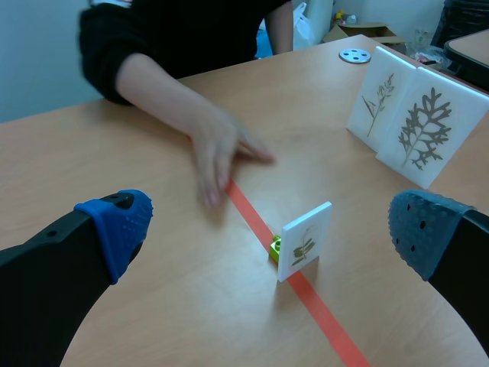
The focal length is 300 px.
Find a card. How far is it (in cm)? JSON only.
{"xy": [390, 76], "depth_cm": 41.9}
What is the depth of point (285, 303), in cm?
32.2
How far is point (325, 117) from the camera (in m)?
0.551
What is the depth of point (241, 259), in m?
0.357
